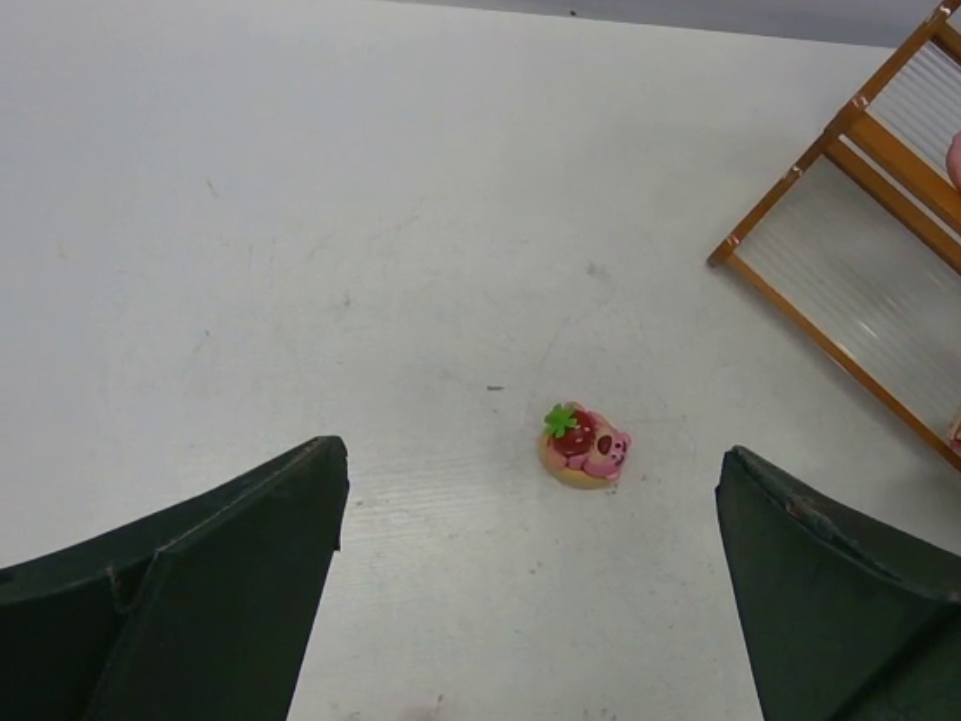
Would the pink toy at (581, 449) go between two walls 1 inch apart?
nope
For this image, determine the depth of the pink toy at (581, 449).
456 millimeters
